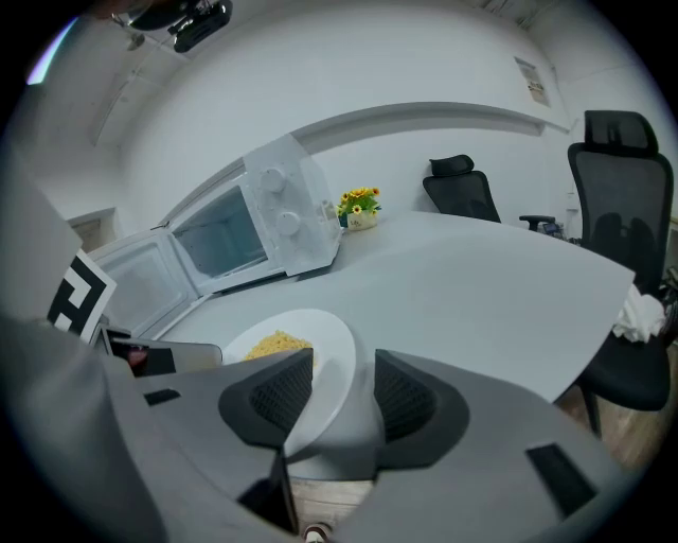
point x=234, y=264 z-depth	58.1 cm
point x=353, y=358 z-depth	11.0 cm
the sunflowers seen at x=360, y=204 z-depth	61.1 cm
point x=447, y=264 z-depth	21.1 cm
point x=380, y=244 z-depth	39.2 cm
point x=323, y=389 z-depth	9.6 cm
